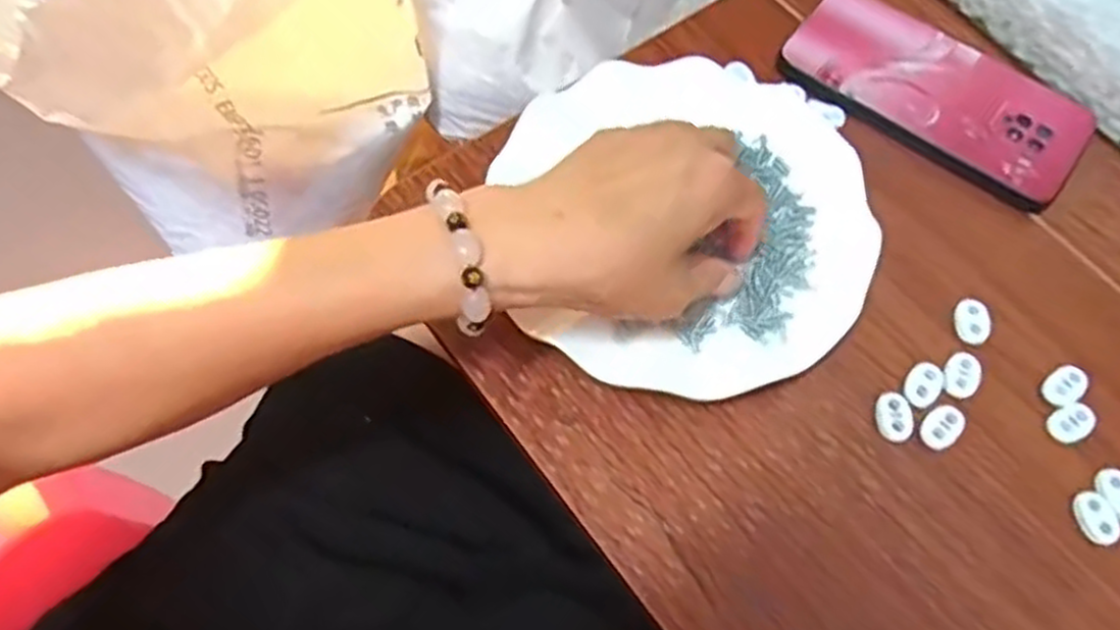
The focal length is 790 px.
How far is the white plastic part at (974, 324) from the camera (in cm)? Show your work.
Edge pixels: (972, 298), (972, 345)
Physical span ~ 2.3 cm
Span in pixels = 345 - 298 = 47 px
Distance = focal length * physical span / span in pixels = 790 * 2.3 / 47 = 38.7 cm
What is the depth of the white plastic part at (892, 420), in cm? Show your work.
Edge pixels: (894, 392), (894, 443)
Physical span ~ 2.4 cm
Span in pixels = 443 - 392 = 51 px
Distance = focal length * physical span / span in pixels = 790 * 2.4 / 51 = 37.2 cm
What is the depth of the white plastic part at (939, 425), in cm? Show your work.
Edge pixels: (956, 408), (927, 446)
Physical span ~ 2.2 cm
Span in pixels = sqrt((956 - 927)**2 + (446 - 408)**2) = 48 px
Distance = focal length * physical span / span in pixels = 790 * 2.2 / 48 = 36.2 cm
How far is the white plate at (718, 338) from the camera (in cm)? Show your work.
Edge pixels: (485, 181), (863, 181)
Physical span ~ 19.0 cm
Span in pixels = 863 - 485 = 378 px
Distance = focal length * physical span / span in pixels = 790 * 19.0 / 378 = 39.7 cm
